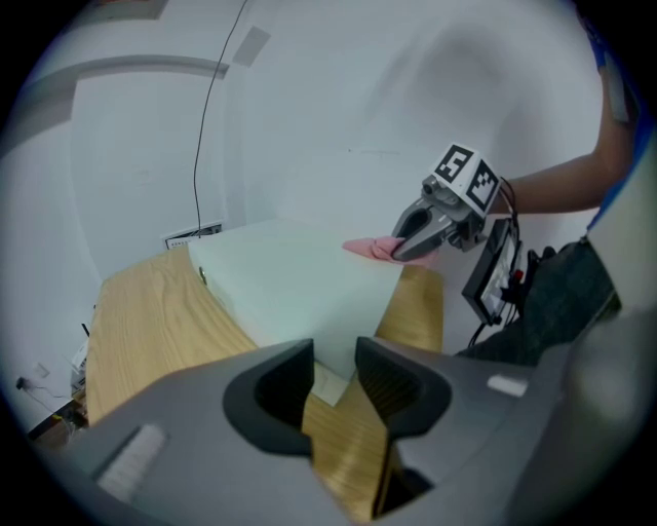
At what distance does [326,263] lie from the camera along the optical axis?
0.696ft

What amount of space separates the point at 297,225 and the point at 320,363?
302 millimetres

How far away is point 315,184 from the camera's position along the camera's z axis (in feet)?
1.494

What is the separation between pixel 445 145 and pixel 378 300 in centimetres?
36.6

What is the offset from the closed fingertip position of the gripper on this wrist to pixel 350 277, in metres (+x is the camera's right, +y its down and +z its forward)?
(0.017, -0.035, 0.079)

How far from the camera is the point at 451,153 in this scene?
0.154m

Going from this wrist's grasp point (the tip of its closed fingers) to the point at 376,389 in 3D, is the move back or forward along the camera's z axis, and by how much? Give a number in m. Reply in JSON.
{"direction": "back", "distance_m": 0.026}

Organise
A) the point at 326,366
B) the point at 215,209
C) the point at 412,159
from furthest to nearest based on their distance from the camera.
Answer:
the point at 215,209 > the point at 412,159 > the point at 326,366

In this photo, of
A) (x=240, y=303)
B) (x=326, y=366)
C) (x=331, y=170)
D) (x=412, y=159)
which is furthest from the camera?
(x=331, y=170)

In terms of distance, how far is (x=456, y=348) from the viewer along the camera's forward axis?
0.358m

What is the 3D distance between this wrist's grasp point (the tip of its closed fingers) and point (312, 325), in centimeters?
3.3

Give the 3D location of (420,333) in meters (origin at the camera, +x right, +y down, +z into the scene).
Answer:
(0.128, 0.101, 0.192)

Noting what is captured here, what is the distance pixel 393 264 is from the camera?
0.240m

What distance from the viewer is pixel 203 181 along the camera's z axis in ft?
1.757

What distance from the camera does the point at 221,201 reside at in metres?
0.640

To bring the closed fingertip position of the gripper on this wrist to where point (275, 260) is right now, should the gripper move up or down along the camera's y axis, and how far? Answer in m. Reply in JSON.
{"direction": "up", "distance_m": 0.057}

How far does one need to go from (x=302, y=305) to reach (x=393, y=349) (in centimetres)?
9.1

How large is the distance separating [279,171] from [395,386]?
2.139 ft

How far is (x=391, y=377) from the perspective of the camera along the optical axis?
71 millimetres

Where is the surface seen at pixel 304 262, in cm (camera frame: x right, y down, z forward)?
(-3.5, 0.0, 20.8)

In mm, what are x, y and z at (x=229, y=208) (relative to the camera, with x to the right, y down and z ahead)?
(-511, -279, 682)

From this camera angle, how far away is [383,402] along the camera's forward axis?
0.074 meters

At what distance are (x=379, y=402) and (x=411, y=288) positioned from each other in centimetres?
24.6

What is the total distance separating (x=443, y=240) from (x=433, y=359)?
19.4 cm

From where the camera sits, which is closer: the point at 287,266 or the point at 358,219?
the point at 287,266

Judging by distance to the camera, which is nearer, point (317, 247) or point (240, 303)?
point (240, 303)
